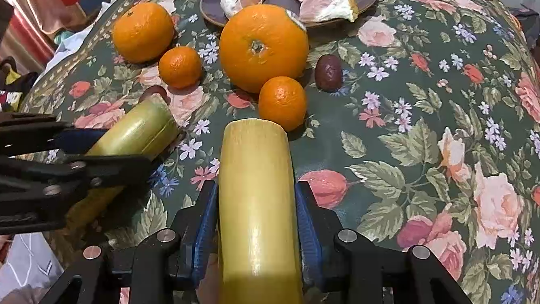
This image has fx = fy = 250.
Tell me which of the flowery cloth at (439, 145) and the dark round fruit at (329, 67) sits nearer to the lens.
flowery cloth

width of the dark round fruit at (329, 67) (mm)? Number only.
19

